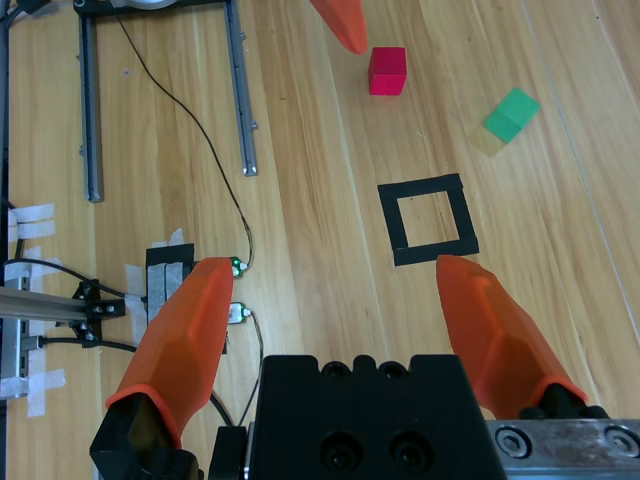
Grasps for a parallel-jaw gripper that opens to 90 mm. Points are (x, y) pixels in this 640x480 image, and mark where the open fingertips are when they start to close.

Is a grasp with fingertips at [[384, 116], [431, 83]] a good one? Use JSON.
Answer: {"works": false, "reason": "slips"}

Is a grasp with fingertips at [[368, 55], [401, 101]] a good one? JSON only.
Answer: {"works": true}

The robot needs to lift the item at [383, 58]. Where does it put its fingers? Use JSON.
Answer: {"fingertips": [[361, 76], [408, 76]]}

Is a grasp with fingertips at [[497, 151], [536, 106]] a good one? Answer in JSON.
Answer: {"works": true}

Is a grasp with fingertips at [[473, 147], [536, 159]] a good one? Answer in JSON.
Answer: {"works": false, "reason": "misses"}

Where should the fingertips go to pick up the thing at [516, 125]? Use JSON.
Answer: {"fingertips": [[487, 105], [527, 135]]}

